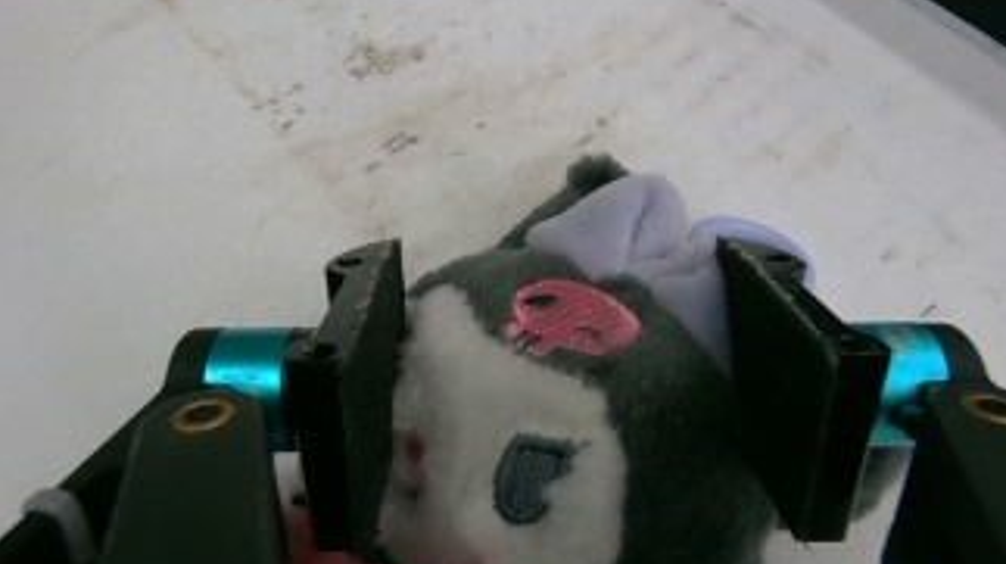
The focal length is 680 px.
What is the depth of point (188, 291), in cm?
15.2
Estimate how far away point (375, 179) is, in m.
0.164
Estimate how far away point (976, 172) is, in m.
0.159
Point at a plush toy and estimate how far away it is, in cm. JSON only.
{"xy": [580, 515], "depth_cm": 8.4}
